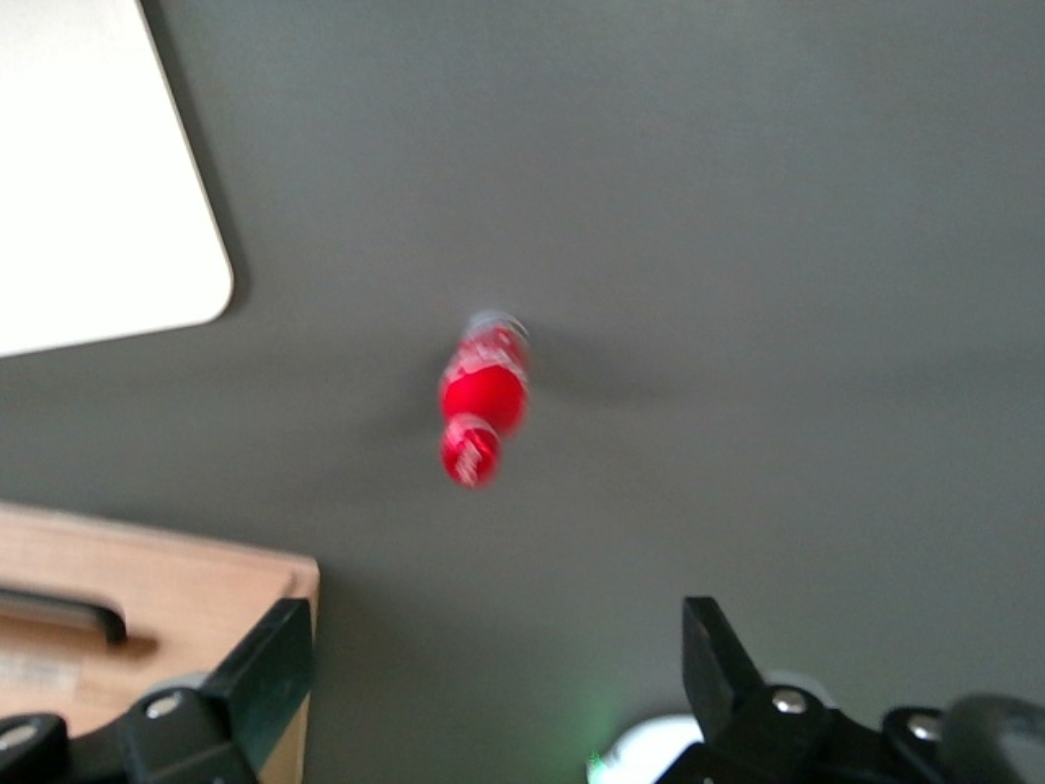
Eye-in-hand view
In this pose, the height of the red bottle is 0.161 m.
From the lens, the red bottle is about 0.366 m away.
